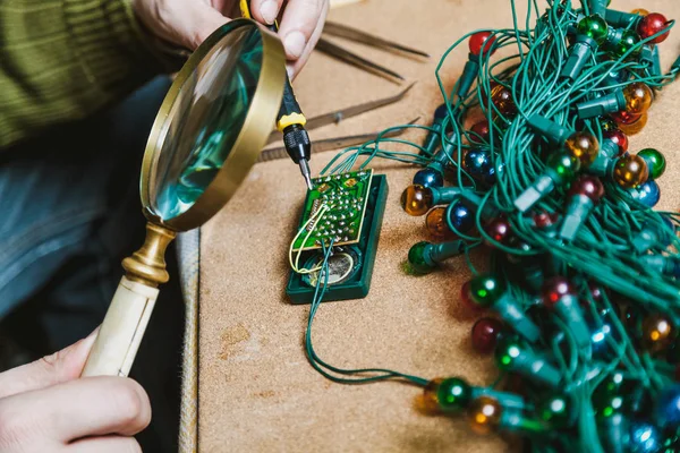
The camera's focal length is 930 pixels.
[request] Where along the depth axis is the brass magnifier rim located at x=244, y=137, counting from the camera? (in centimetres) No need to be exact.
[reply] Approximately 37 centimetres.
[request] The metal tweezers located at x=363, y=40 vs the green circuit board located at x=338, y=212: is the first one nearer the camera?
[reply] no
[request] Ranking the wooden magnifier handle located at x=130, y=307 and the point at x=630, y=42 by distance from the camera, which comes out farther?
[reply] The point at x=630, y=42 is farther.
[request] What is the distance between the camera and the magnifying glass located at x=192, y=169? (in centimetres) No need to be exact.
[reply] Looks like 42 centimetres.
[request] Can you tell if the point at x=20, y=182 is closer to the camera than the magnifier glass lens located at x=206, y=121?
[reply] no
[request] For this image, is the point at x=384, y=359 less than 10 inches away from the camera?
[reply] no
